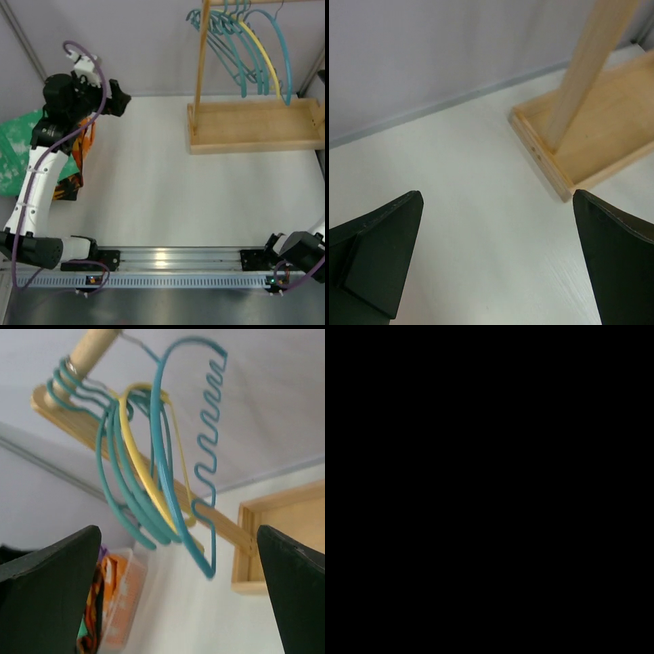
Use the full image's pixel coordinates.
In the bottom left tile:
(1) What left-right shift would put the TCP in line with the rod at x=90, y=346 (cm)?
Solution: left: 10.1
